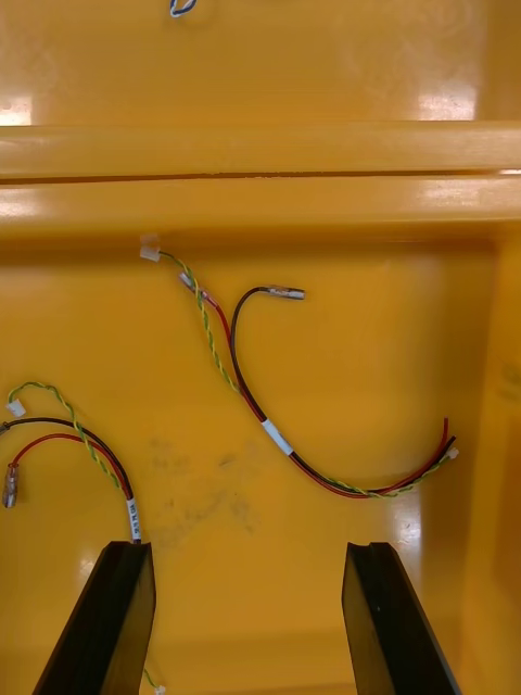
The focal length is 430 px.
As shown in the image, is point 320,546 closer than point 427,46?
No

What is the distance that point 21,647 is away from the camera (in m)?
0.240

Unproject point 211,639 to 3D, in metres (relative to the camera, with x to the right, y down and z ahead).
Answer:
(-0.023, 0.171, 0.248)

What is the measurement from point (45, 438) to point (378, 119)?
0.723 ft

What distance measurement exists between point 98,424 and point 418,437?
0.167 m

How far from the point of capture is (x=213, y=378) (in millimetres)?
214

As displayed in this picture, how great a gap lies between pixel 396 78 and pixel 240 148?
0.106 m

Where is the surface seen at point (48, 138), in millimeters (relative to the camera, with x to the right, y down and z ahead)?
(-62, -64, 130)

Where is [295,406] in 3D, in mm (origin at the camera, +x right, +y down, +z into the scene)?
(23, 30, 220)

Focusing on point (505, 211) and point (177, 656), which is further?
point (177, 656)

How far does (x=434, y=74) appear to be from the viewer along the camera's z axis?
19.0 cm

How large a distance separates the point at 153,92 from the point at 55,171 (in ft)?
0.260

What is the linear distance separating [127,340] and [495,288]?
183 millimetres

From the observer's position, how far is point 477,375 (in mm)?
223

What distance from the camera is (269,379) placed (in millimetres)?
216

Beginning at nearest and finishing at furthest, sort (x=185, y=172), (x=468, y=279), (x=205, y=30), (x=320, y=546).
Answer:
(x=185, y=172), (x=205, y=30), (x=468, y=279), (x=320, y=546)

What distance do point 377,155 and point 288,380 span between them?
11.4 cm

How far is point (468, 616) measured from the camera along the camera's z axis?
9.95 inches

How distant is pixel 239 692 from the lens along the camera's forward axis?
258 mm

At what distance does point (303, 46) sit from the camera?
0.184 meters

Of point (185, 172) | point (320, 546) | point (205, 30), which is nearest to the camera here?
point (185, 172)

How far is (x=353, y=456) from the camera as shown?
0.748 feet

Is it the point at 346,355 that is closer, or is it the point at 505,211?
the point at 505,211
